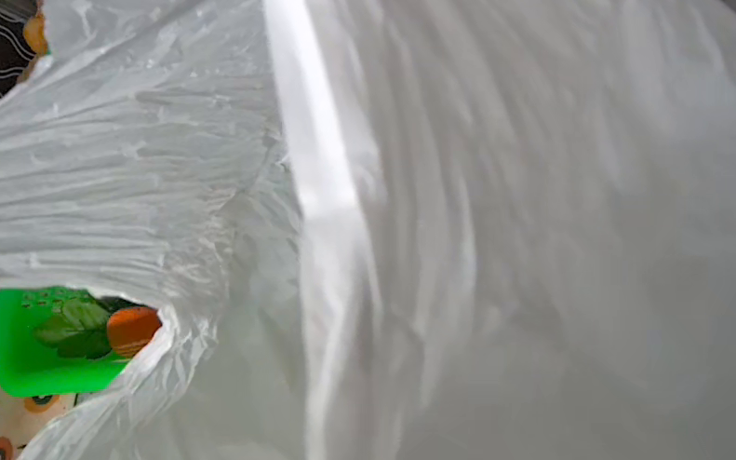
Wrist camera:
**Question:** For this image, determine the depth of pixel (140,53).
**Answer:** Approximately 14.7 cm.

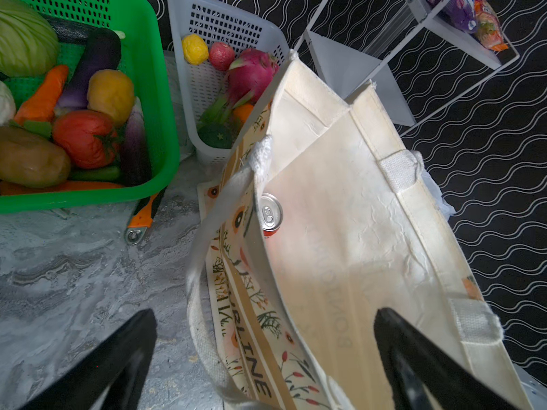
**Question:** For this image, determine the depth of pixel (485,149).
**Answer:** Approximately 58.8 cm.

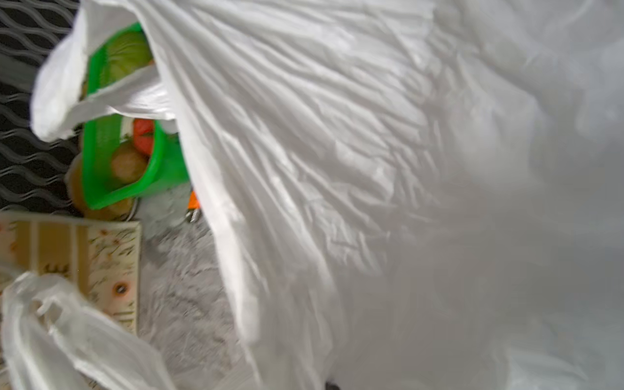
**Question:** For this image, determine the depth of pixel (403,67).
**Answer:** Approximately 10.6 cm.

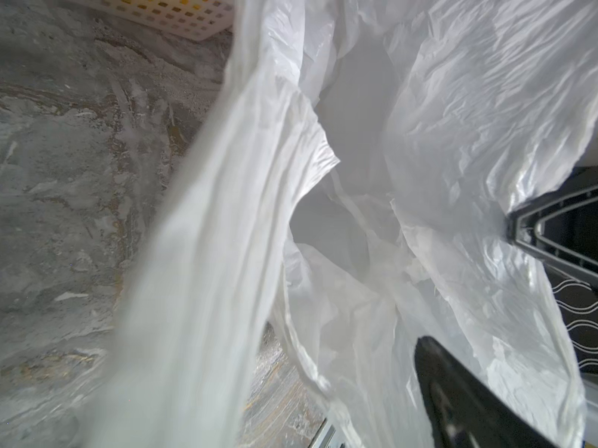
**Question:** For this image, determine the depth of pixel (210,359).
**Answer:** Approximately 9.2 cm.

